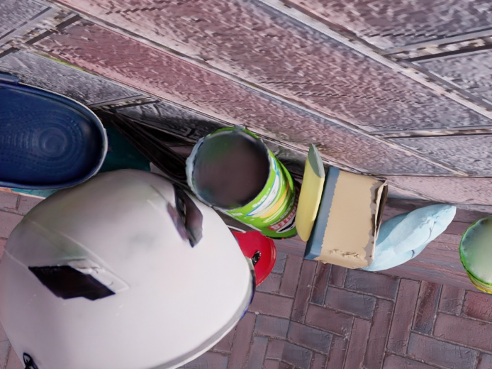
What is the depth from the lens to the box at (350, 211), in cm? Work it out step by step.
Edges: (357, 174), (336, 265)
Physical size parallel to the image plane ≈ 9.5 cm
Apparent size = √((357 − 336)² + (265 − 174)²) = 93 px
Focal length ≈ 650 px
Distance = focal length × physical size ÷ apparent size = 650 × 9.5 ÷ 93 = 66.4 cm
